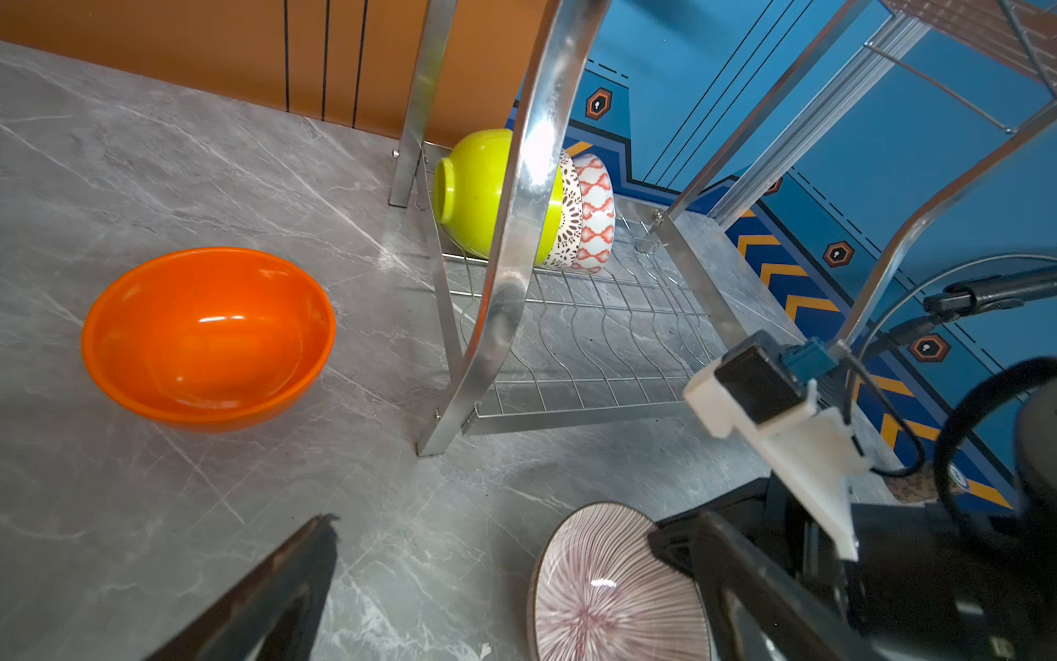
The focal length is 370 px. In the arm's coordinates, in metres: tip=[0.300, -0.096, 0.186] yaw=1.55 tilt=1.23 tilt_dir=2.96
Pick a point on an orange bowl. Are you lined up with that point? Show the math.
Orange bowl: pixel (207, 338)
Going straight down, the gripper lands at: (392, 610)
Error right in the image: about -0.146 m
Error up in the image: about 0.121 m
Image right, in the arm's axes = (cos(yaw), sin(yaw)) = (cos(1.55), sin(1.55)) = (0.021, 1.000)
Image up, in the arm's axes = (-sin(yaw), cos(yaw)) = (-1.000, 0.021)
Move = error right * image right + error up * image up = -0.146 * (0.021, 1.000) + 0.121 * (-1.000, 0.021) = (-0.124, -0.143) m
Goal = tip + move = (0.300, -0.096) + (-0.124, -0.143) = (0.176, -0.239) m
Length of the move = sqrt((-0.124)^2 + (-0.143)^2) = 0.189 m
Lined up (within 0.02 m)? 0.189 >= 0.02, so no
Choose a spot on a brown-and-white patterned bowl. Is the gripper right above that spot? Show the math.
Brown-and-white patterned bowl: pixel (614, 607)
Going straight down, the gripper lands at: (392, 610)
Error right in the image: about 0.138 m
Error up in the image: about 0.005 m
Image right, in the arm's axes = (cos(yaw), sin(yaw)) = (cos(1.55), sin(1.55)) = (0.021, 1.000)
Image up, in the arm's axes = (-sin(yaw), cos(yaw)) = (-1.000, 0.021)
Move = error right * image right + error up * image up = 0.138 * (0.021, 1.000) + 0.005 * (-1.000, 0.021) = (-0.002, 0.138) m
Goal = tip + move = (0.300, -0.096) + (-0.002, 0.138) = (0.298, 0.042) m
Length of the move = sqrt((-0.002)^2 + 0.138^2) = 0.138 m
Lined up (within 0.02 m)? 0.138 >= 0.02, so no
